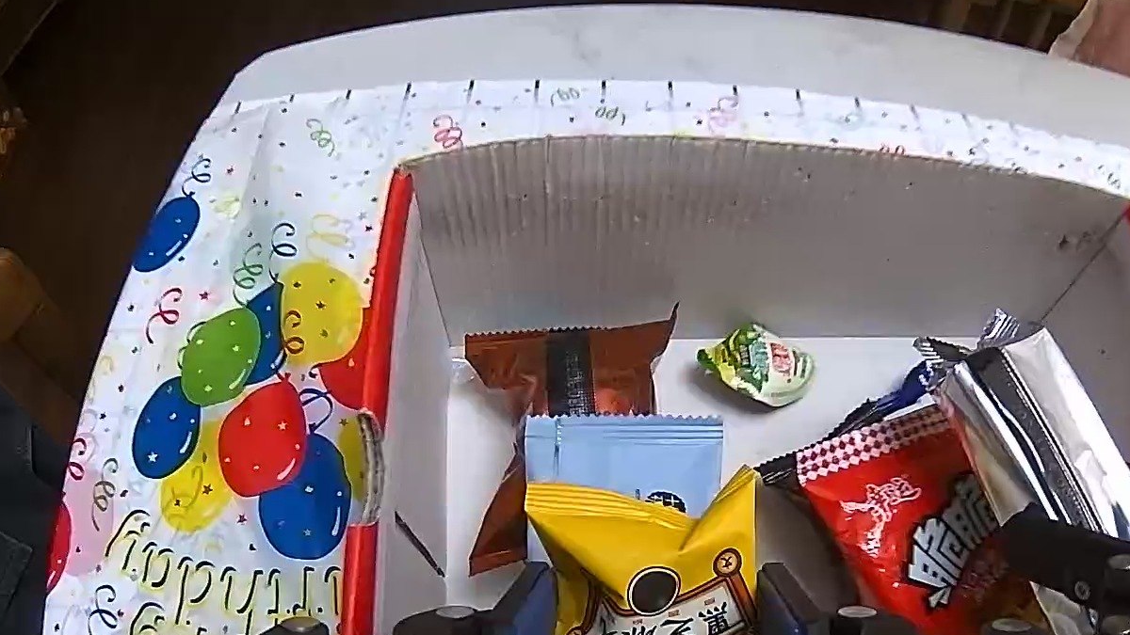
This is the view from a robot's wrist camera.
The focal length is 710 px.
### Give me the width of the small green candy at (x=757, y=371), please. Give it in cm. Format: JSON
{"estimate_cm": 4.1}

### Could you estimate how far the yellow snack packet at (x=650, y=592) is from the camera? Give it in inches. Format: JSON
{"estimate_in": 5.5}

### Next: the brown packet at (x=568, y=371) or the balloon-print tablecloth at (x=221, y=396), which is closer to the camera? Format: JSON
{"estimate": "brown packet"}

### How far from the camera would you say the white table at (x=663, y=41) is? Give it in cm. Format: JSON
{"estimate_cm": 40.0}

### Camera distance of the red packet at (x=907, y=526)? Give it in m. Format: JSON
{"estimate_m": 0.215}

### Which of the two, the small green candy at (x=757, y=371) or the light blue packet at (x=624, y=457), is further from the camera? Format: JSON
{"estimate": "small green candy"}

